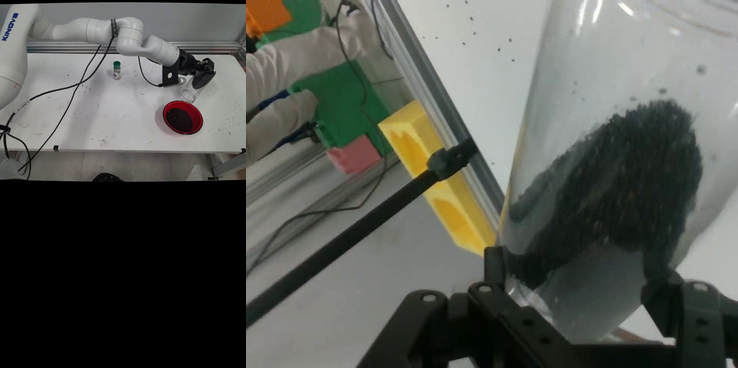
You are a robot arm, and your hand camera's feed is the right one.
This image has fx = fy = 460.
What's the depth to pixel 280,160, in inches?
147.4in
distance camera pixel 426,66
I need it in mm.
682mm
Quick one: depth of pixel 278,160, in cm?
376.1cm
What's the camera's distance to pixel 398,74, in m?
2.065m
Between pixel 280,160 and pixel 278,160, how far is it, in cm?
3.1cm
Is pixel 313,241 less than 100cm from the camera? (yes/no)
No
